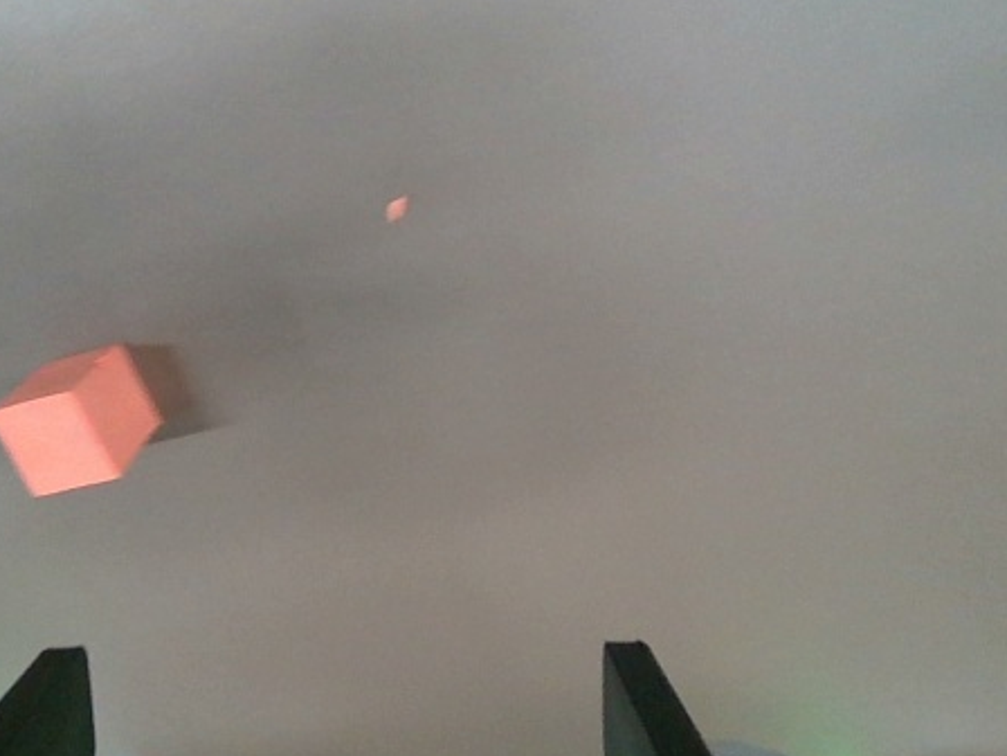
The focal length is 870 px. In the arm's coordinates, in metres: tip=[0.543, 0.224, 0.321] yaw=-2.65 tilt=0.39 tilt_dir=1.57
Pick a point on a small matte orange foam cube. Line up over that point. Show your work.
Small matte orange foam cube: pixel (82, 415)
Spot straight below the gripper: (494, 180)
Error right in the picture ≈ -0.216 m
Error up in the picture ≈ -0.119 m
Picture right, in the arm's axes = (cos(yaw), sin(yaw)) = (cos(-2.65), sin(-2.65)) = (-0.882, -0.472)
Picture up, in the arm's axes = (-sin(yaw), cos(yaw)) = (0.472, -0.882)
Move = error right × picture right + error up × picture up = -0.216 × (-0.882, -0.472) + (-0.119) × (0.472, -0.882) = (0.134, 0.207) m
Goal = tip + move = (0.543, 0.224) + (0.134, 0.207) = (0.677, 0.431) m
Length of the move = √(0.134² + 0.207²) = 0.247 m
Lined up already (within 0.02 m)? 0.247 ≥ 0.02, so no
